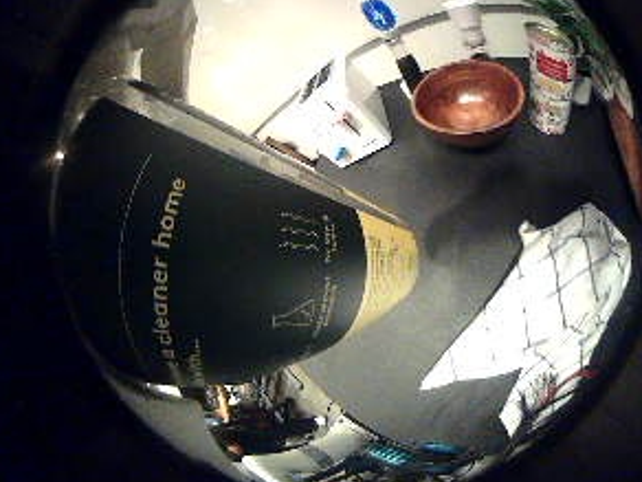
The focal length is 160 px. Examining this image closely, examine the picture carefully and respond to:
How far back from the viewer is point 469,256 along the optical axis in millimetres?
178

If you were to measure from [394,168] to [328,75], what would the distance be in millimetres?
268

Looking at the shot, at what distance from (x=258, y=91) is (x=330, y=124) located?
714mm

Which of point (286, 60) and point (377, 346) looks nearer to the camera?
point (377, 346)

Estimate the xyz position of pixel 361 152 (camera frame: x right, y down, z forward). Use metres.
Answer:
(0.094, -0.208, 0.343)

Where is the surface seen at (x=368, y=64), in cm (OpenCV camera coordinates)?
(12.7, -54.8, 30.9)

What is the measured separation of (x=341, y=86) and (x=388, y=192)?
225mm

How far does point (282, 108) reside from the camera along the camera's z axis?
2.325ft

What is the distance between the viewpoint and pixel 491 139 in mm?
108

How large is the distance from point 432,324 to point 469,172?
0.822 feet

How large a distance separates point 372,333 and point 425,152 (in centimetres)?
36.0

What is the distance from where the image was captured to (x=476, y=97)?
0.426 feet

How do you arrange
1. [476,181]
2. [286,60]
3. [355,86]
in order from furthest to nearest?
1. [286,60]
2. [355,86]
3. [476,181]

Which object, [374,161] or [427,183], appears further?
[374,161]

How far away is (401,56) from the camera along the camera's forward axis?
144 millimetres

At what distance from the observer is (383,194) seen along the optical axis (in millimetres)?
309

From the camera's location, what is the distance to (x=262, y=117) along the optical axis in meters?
0.834

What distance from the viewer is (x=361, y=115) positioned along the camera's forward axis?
24.3cm

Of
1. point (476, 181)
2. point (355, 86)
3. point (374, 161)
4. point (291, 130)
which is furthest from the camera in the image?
point (291, 130)

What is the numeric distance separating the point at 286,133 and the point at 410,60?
99.3 cm

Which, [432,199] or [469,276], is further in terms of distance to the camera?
[432,199]

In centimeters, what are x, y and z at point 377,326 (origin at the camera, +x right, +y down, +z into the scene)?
(9.5, 16.1, 27.9)

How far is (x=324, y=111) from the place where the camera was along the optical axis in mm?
248
